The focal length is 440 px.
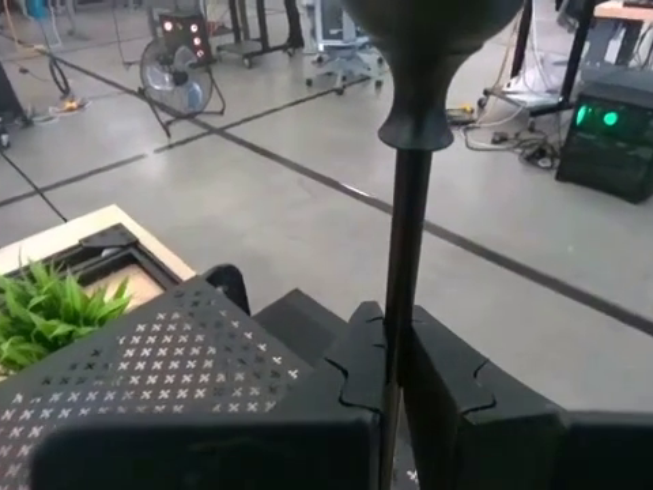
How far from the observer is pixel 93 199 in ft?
8.260

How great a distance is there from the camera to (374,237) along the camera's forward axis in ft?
6.823

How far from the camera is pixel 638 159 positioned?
213.0cm

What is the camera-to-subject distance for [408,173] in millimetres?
79

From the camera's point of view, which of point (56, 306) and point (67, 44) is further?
point (67, 44)

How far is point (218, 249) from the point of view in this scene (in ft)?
6.788

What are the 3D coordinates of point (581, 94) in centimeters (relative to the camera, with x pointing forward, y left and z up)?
(221.1, -131.3, 77.4)

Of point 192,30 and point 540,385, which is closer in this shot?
point 540,385

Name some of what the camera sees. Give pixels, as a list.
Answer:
- tall black candlestick (400, 204)

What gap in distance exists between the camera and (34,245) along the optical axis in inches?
25.75

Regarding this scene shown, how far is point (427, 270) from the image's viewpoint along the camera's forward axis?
186.2 centimetres

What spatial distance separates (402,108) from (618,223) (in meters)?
2.417

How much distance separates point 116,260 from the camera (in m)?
0.594

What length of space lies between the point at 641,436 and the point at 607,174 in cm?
269.1

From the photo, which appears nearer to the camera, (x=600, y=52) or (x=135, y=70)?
(x=600, y=52)

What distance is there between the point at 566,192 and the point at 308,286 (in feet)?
4.974

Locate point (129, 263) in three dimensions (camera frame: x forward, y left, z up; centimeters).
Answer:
(60.3, 26.0, -2.5)

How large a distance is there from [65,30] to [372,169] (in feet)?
14.077
